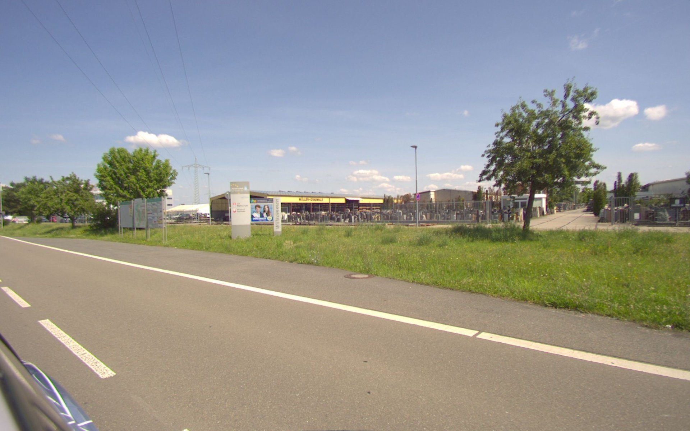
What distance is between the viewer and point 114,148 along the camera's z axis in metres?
30.1

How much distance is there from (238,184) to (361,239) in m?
7.44

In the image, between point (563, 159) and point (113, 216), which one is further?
point (113, 216)

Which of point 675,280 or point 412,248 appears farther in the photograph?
point 412,248

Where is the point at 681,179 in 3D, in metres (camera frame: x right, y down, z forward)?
(48.05, -4.72, 50.40)

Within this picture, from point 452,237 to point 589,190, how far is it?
5030 millimetres

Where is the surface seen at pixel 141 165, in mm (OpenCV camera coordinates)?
(-16785, -4042, 30367)

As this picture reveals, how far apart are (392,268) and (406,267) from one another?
0.44 metres

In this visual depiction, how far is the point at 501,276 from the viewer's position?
8.18m

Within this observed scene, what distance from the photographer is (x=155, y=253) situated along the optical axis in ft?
54.7

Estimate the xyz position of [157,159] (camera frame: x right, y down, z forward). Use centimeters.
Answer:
(-1653, -486, 3248)

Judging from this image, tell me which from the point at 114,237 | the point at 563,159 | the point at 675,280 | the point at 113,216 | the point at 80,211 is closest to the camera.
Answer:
the point at 675,280

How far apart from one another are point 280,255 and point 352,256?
291 centimetres

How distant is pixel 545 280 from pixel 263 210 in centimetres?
1441

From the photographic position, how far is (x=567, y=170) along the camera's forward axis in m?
11.7

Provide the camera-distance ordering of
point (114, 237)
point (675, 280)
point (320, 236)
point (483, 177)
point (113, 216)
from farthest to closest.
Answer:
point (113, 216) → point (114, 237) → point (320, 236) → point (483, 177) → point (675, 280)

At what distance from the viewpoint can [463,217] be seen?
32176 millimetres

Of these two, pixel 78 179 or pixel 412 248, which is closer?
pixel 412 248

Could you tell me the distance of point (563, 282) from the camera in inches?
297

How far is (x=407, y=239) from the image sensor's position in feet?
46.8

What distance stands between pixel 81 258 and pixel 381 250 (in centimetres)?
1269

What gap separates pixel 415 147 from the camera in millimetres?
28845

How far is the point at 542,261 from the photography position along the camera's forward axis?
926cm
